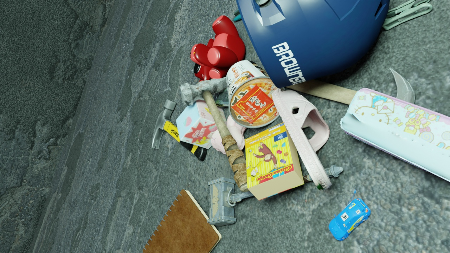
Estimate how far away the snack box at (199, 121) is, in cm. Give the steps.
Opposite edges: (200, 100), (201, 147)
Actual size ~ 12.2 cm
Size in pixels = sqrt((201 - 200)**2 + (147 - 100)**2) = 47 px
Focal length ~ 320 px
Distance = focal length * actual size / size in pixels = 320 * 12.2 / 47 = 83.1 cm
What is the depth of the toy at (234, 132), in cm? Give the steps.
Opposite edges: (243, 126), (223, 153)
Actual size ~ 8.1 cm
Size in pixels = sqrt((243 - 223)**2 + (153 - 126)**2) = 34 px
Distance = focal length * actual size / size in pixels = 320 * 8.1 / 34 = 76.2 cm
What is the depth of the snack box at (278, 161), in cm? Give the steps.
Opposite edges: (258, 133), (280, 192)
Actual size ~ 11.9 cm
Size in pixels = sqrt((280 - 258)**2 + (192 - 133)**2) = 63 px
Distance = focal length * actual size / size in pixels = 320 * 11.9 / 63 = 60.4 cm
